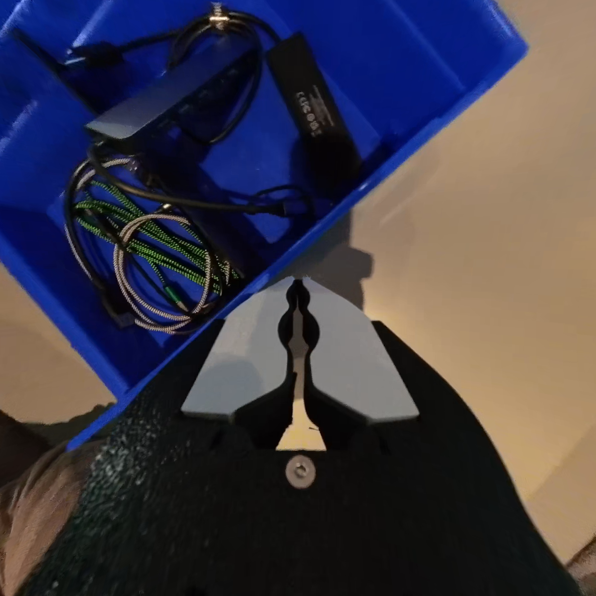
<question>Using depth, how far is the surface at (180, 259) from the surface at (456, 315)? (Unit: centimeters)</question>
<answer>24 centimeters.</answer>
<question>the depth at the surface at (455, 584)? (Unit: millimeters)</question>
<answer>38 millimeters.</answer>
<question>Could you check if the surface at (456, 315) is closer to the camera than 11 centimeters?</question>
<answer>No.</answer>
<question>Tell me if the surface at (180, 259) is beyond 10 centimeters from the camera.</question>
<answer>Yes.</answer>
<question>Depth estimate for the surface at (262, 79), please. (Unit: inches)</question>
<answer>8 inches.</answer>
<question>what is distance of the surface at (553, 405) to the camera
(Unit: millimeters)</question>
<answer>203 millimeters.</answer>
